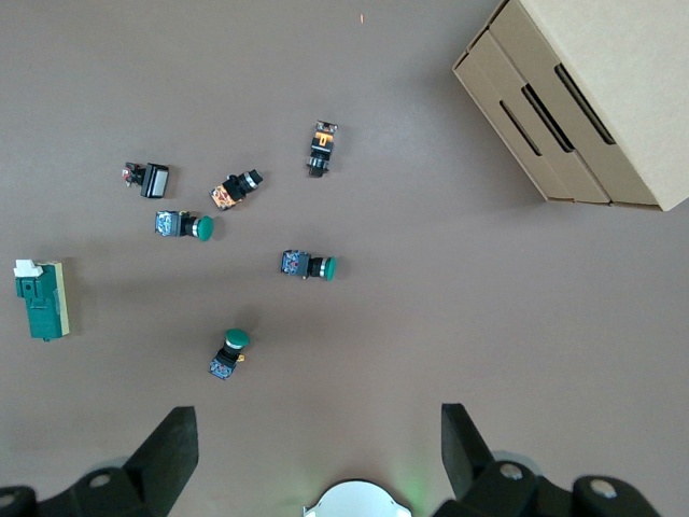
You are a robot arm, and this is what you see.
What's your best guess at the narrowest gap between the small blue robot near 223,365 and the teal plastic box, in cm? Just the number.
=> 24.1
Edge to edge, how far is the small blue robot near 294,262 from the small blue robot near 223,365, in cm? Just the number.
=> 12.0
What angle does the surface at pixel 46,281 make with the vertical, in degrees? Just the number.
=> 11
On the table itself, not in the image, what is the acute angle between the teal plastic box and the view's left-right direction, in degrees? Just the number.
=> 89
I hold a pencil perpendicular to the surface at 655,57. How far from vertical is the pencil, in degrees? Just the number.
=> 3
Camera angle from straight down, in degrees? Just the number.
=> 10
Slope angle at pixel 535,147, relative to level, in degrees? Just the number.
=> 89
